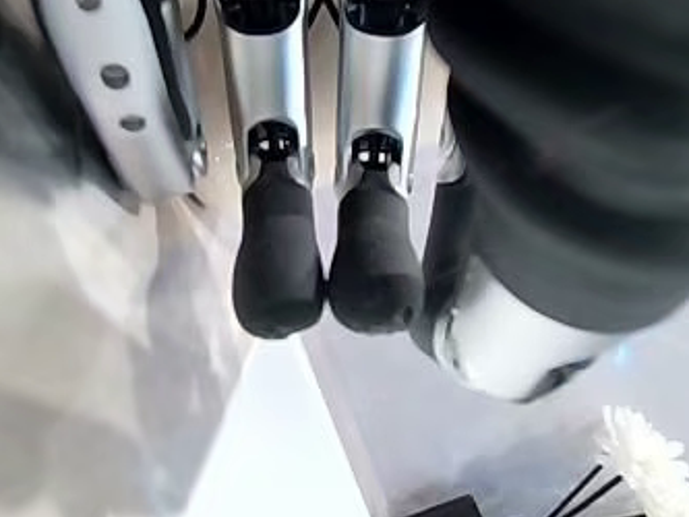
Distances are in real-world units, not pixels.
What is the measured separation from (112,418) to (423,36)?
9.0 cm

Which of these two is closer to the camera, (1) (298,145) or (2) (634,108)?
(2) (634,108)

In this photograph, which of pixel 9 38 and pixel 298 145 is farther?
pixel 298 145

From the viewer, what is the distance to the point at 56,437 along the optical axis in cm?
9.1

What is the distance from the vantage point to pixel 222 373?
15.7cm

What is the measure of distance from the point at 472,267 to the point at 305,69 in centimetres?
6.1

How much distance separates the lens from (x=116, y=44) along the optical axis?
0.284ft

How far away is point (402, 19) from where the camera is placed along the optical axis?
123mm

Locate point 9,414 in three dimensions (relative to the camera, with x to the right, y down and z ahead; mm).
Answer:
(-42, 20, 83)

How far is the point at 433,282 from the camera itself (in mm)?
127

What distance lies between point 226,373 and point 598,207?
10.8 cm

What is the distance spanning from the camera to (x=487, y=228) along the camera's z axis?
0.301 ft

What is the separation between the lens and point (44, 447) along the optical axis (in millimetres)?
88

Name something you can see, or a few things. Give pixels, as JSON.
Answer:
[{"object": "white flower", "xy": [663, 491]}]

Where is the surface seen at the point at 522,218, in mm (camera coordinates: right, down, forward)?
(22, -5, 81)

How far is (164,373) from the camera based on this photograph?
127 mm

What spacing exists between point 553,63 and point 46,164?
77 millimetres

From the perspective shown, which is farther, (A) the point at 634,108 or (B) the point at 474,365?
(B) the point at 474,365
